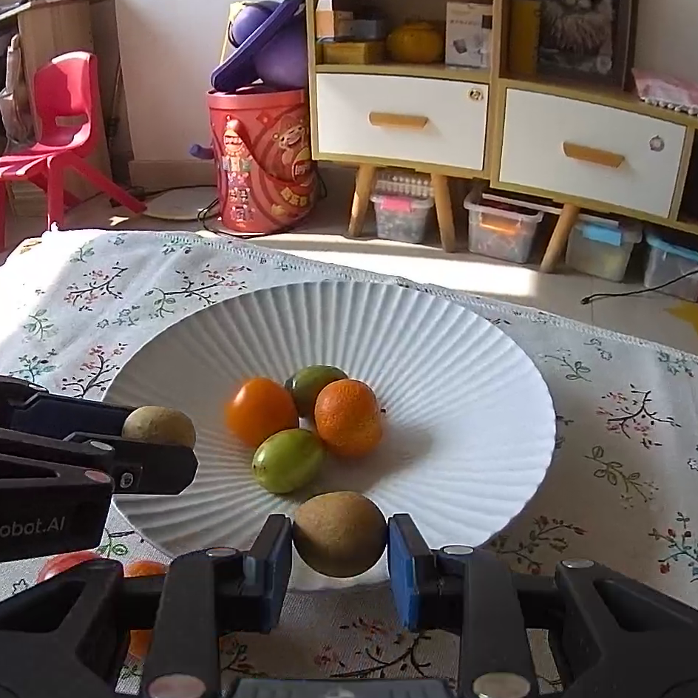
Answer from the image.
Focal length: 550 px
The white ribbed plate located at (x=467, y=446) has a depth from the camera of 24.4 centimeters.
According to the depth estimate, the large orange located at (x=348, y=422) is 24.5 centimeters from the camera.
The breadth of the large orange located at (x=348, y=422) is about 2.9 centimeters.
